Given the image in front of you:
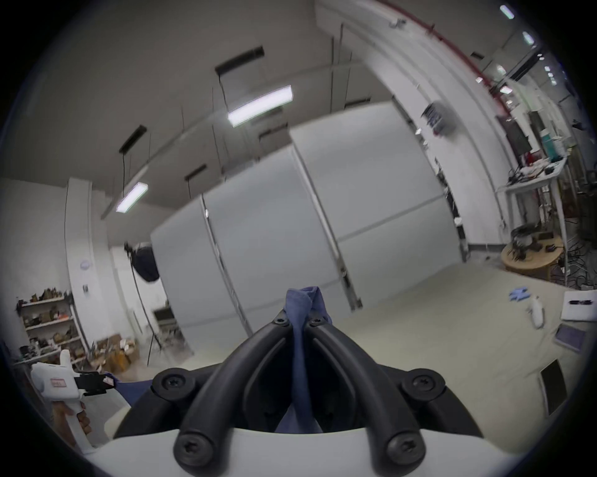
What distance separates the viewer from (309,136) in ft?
4.918

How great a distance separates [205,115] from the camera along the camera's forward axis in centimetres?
326.2

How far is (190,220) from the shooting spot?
1.606 meters

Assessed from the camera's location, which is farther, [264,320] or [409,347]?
[264,320]

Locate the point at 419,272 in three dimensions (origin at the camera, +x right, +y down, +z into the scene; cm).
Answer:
(109.4, 30.4, 134.4)

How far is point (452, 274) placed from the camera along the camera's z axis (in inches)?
31.19

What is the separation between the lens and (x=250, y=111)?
2.683m

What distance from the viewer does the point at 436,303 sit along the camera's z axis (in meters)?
0.642

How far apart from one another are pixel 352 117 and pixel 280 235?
135.2cm

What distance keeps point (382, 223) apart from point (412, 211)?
318mm

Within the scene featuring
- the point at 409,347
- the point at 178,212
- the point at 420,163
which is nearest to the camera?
the point at 409,347

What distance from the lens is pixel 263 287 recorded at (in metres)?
1.529

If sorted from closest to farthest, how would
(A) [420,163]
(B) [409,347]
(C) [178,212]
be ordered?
(B) [409,347], (A) [420,163], (C) [178,212]

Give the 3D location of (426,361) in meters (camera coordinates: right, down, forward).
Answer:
(0.406, 0.390, 0.370)

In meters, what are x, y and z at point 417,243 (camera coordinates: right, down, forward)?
(1.065, 0.042, 1.356)

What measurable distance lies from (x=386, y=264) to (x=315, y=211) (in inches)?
30.54

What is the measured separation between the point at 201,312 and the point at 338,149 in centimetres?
207.2

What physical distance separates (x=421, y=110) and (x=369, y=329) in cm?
236.4

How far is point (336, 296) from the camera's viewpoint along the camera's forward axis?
1.460m

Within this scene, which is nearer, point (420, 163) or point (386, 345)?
point (386, 345)

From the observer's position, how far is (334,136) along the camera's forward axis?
1455 mm

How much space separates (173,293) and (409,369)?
82.18 inches
